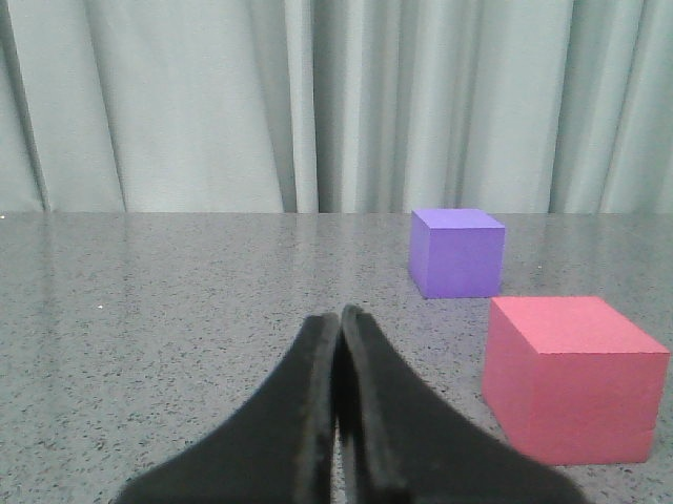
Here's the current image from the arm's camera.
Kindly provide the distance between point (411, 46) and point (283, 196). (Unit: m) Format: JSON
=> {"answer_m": 0.249}
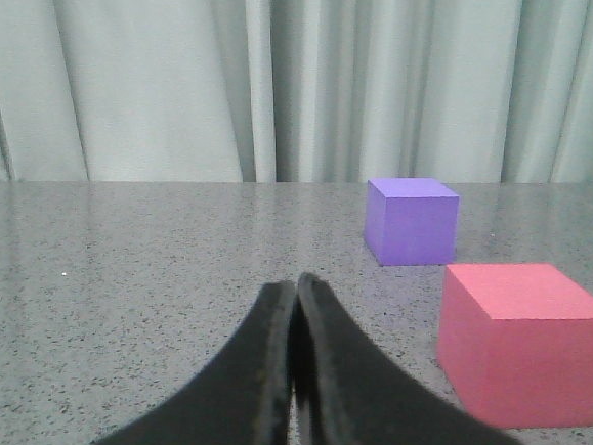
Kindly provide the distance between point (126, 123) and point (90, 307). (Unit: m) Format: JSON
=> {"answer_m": 0.352}
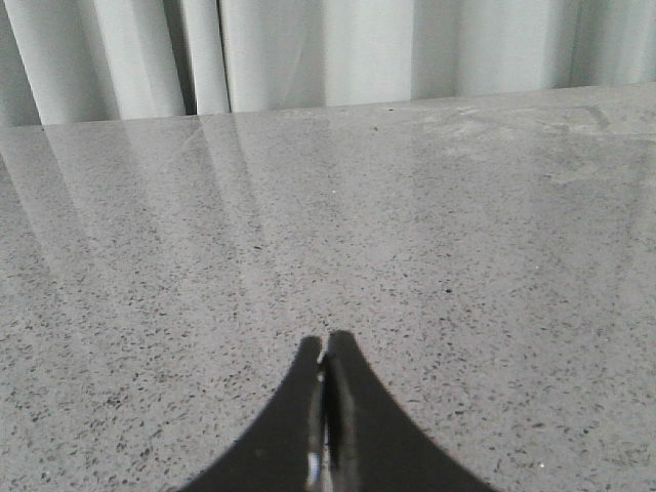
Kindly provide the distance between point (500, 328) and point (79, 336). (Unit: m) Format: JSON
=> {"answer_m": 0.209}
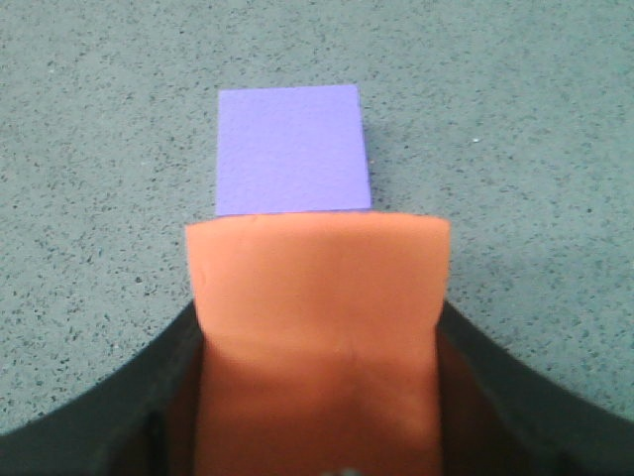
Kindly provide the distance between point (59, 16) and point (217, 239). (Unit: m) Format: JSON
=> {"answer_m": 0.296}
